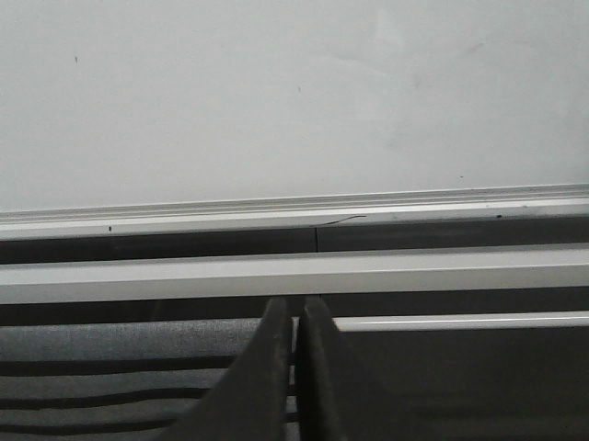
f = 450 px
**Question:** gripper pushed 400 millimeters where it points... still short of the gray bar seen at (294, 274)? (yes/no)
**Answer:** no

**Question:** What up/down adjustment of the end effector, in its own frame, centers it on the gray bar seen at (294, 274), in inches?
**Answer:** 2.8 inches down

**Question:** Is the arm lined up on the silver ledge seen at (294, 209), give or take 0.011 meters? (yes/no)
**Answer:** no

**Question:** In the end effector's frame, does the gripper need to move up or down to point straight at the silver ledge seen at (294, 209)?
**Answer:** down

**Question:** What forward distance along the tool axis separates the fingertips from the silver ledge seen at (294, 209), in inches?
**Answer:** 5.6 inches

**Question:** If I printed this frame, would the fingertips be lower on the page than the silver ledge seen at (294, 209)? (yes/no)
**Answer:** yes

